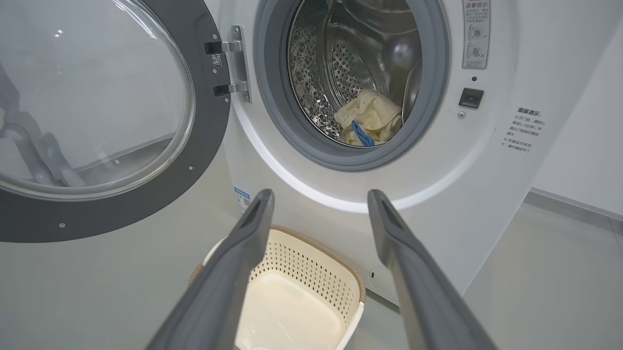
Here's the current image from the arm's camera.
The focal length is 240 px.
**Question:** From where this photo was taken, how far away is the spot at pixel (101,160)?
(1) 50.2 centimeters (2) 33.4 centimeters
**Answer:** 2

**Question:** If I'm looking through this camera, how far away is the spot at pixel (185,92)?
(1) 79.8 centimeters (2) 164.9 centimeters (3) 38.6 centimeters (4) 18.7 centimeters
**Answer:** 3

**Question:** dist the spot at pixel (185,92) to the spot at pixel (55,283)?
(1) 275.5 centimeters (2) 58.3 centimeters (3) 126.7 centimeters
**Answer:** 2

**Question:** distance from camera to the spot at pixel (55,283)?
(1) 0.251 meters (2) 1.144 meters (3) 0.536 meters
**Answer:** 3

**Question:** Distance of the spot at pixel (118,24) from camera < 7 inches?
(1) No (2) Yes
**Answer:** 1

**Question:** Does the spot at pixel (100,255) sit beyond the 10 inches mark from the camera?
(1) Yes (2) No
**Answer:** 1

